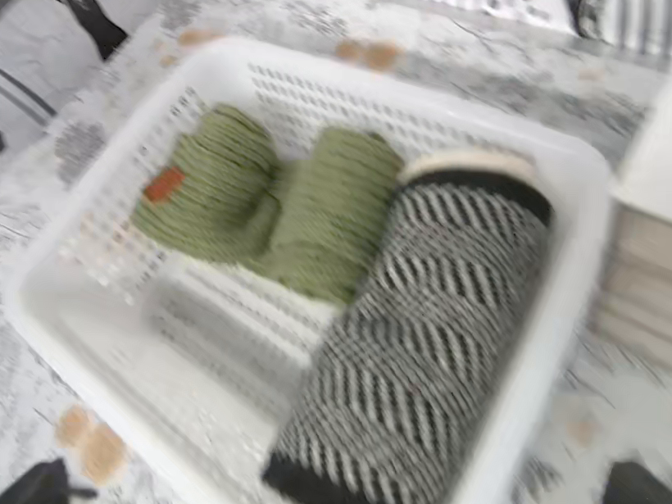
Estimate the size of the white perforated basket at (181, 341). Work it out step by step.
Physical size ≈ 26.7 cm
Opposite edges: (183, 495), (473, 102)
Size in the image = √((473 - 183)² + (495 - 102)²) = 488 px
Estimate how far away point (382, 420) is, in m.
0.269
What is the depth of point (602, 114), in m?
0.447
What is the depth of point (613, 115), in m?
0.444
